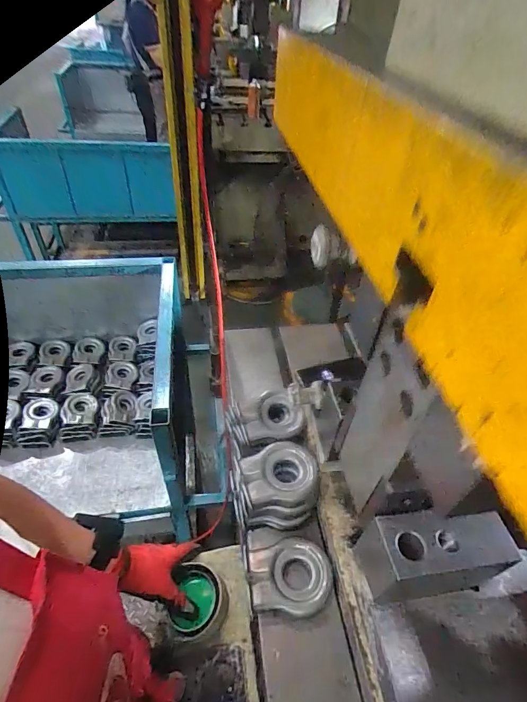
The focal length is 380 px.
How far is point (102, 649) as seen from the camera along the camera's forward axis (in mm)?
253

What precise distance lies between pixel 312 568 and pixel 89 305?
1.040m

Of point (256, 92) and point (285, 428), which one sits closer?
point (285, 428)

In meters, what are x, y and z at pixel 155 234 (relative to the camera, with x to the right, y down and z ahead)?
(-0.721, -0.774, 2.525)

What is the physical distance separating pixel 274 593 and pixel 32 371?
3.348 feet

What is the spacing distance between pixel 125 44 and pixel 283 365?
2178 millimetres

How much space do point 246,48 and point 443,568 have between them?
7.289 ft

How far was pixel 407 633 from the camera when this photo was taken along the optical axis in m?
0.405

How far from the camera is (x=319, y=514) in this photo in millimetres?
586

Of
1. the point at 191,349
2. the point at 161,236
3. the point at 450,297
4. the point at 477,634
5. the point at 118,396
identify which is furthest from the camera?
the point at 161,236

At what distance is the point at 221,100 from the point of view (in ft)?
6.859

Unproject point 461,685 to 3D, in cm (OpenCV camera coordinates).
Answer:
(19.7, 33.3, 37.8)

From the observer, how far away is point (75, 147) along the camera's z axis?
169.2 cm

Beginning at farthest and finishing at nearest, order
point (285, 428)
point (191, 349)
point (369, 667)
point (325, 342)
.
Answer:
point (191, 349)
point (325, 342)
point (285, 428)
point (369, 667)

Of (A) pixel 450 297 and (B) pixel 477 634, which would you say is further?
(B) pixel 477 634

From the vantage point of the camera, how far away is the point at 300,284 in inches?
113.14

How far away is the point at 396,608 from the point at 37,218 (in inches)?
90.81

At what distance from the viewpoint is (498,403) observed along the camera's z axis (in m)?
0.152

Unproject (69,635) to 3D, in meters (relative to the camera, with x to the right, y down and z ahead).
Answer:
(-0.118, 0.173, 0.231)

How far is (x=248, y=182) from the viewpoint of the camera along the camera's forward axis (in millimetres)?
2269

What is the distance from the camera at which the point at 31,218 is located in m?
2.006

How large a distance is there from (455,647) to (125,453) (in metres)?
0.942

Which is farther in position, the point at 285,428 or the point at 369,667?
the point at 285,428
